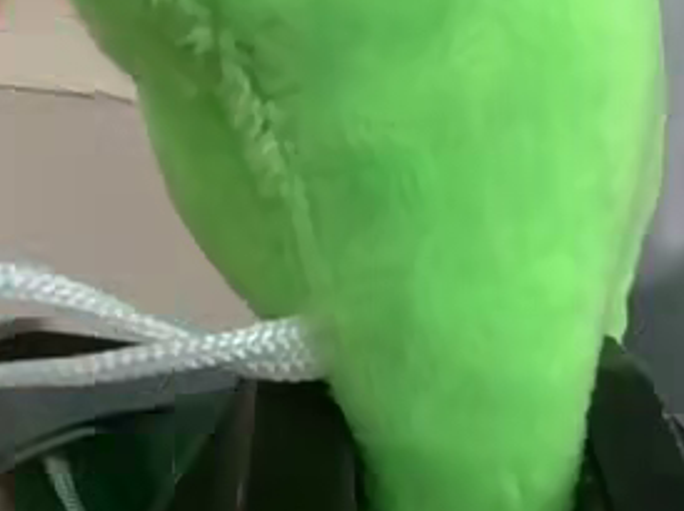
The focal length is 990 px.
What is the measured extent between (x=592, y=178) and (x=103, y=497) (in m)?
0.145

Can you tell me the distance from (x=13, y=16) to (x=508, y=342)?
304 millimetres

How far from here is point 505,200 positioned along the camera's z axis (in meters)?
0.067

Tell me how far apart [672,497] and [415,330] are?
0.069ft

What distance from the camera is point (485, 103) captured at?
0.067m

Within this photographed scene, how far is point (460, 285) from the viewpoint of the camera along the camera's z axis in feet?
0.220

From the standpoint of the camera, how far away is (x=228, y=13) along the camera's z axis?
0.222ft

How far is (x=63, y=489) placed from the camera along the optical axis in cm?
18.8

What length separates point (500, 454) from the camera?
2.69 inches

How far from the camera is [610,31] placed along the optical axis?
70 millimetres

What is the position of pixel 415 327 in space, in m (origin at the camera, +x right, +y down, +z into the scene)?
(0.005, 0.005, 0.068)

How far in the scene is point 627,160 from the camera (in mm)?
71

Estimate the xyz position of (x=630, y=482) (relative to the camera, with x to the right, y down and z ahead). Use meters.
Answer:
(0.020, 0.016, 0.068)

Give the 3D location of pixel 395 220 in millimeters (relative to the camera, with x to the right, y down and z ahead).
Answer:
(4, -2, 68)

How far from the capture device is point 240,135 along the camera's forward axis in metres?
0.071

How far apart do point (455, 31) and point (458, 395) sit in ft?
0.081
